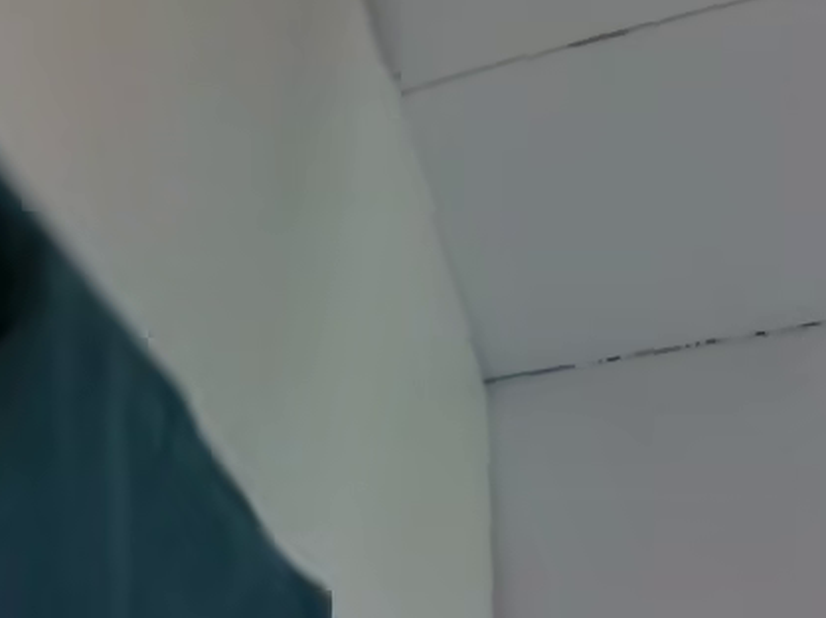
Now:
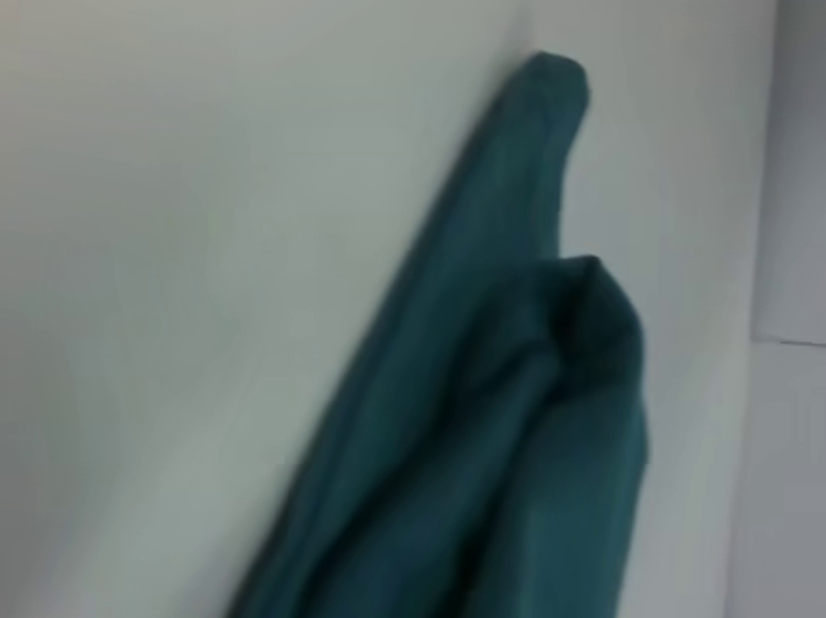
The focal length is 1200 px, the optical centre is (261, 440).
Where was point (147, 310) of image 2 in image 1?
out of view
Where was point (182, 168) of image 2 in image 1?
out of view
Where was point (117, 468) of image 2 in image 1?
out of view
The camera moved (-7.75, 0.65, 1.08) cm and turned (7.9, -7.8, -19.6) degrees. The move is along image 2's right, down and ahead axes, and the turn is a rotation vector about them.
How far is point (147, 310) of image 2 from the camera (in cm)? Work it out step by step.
In image 1: out of view, so can't triangulate
Depth ≈ 16.2 cm
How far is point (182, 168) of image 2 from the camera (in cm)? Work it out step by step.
In image 1: out of view, so can't triangulate
Depth ≈ 16.5 cm
